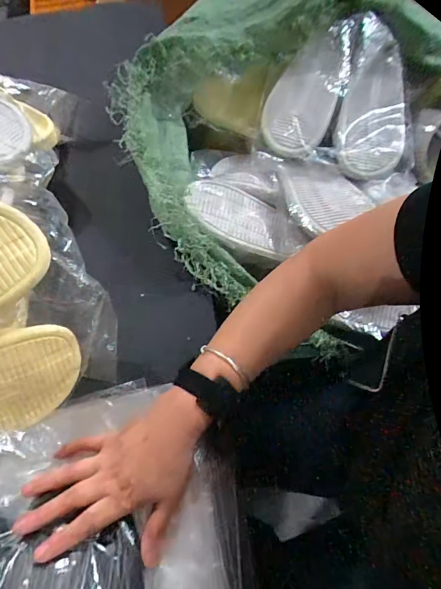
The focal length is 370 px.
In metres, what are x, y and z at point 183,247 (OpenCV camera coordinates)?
(-0.046, -0.059, 0.462)

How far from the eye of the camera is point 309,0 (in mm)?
588

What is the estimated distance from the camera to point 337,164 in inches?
22.53

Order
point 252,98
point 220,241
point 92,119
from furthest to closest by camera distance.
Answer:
point 252,98
point 92,119
point 220,241

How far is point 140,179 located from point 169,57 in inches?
8.25

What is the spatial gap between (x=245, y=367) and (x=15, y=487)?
10.20 inches

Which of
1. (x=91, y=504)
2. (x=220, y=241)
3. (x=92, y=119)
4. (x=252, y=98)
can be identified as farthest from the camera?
(x=252, y=98)

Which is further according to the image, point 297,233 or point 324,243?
point 297,233

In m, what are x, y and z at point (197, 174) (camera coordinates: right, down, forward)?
(-0.033, -0.176, 0.546)

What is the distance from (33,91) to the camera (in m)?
0.56

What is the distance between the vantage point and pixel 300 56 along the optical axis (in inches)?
24.44

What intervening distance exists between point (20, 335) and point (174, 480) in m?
0.20

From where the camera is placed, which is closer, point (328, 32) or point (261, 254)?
point (261, 254)

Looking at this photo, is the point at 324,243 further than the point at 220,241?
No

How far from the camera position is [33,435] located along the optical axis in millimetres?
383

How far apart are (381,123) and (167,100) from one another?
34.7cm

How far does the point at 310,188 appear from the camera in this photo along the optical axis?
0.55 m

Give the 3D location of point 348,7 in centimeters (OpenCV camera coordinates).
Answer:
(21.1, -47.1, 60.8)

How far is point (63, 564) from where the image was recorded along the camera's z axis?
316mm

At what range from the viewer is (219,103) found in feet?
2.08

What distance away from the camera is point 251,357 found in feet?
1.22

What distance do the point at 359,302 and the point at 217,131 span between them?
404 millimetres

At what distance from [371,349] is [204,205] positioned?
322 millimetres
